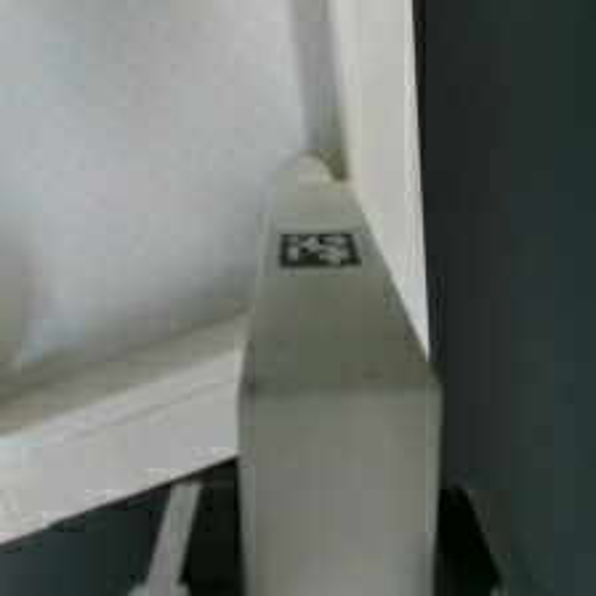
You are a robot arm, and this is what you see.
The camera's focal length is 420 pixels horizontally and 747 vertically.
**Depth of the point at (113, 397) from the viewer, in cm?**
18 cm

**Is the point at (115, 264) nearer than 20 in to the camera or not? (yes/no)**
Yes

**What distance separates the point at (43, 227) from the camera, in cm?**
19 cm

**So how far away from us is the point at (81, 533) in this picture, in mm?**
218 mm

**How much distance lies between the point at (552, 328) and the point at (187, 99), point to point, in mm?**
190 mm

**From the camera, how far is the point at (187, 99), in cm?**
18 cm

